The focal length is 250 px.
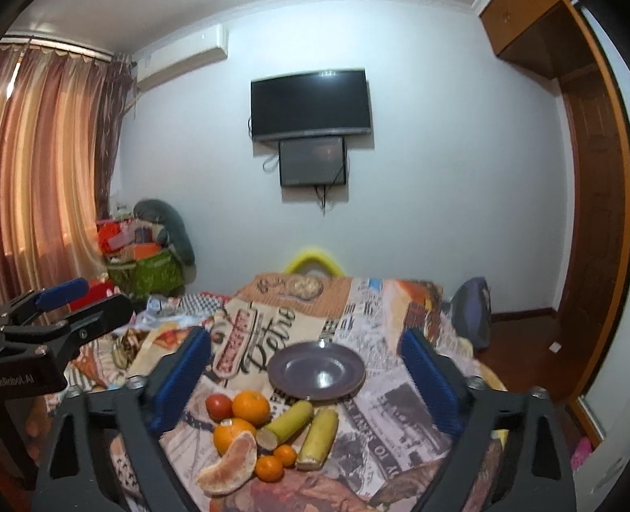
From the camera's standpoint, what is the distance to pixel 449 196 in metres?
1.400

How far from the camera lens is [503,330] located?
1436 mm

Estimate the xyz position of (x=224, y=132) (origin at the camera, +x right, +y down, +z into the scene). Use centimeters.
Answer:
(-59.9, -83.7, 148.5)

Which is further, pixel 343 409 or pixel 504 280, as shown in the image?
pixel 504 280

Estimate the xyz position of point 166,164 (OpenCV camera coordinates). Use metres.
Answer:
(-1.115, -0.706, 1.585)

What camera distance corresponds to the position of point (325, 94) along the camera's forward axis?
4.238 feet

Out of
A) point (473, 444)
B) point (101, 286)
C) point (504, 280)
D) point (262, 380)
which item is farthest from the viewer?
point (504, 280)

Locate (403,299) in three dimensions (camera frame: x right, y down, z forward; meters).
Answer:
(0.265, 0.128, 0.718)

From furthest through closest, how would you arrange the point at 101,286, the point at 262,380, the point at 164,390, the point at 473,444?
the point at 101,286, the point at 262,380, the point at 164,390, the point at 473,444

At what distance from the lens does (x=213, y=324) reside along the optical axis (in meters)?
0.591

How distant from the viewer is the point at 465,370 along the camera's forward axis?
1.409ft

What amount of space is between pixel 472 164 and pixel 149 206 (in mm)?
2229

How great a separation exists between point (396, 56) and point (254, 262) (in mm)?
1724

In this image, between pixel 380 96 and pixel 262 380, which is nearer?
pixel 262 380

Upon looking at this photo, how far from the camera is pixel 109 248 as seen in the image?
4.222ft

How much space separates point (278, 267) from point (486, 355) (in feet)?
4.932

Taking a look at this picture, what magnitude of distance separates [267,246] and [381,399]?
135.6cm

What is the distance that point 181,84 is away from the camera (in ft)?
4.661

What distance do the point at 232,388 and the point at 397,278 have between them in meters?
1.352

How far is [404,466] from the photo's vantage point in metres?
0.246

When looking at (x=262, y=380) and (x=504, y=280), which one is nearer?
(x=262, y=380)

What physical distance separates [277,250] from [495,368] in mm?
1588

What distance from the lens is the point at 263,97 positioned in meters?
1.334
